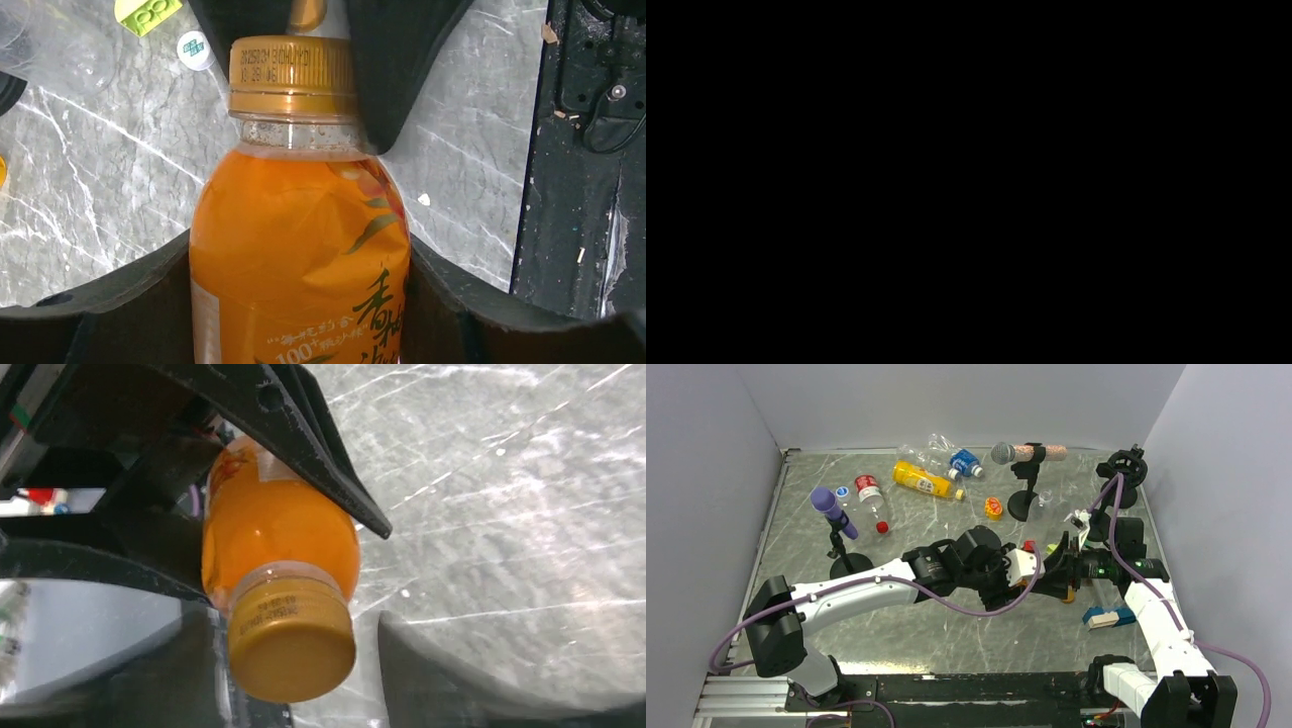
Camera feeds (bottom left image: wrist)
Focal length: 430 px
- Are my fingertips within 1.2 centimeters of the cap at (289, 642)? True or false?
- False
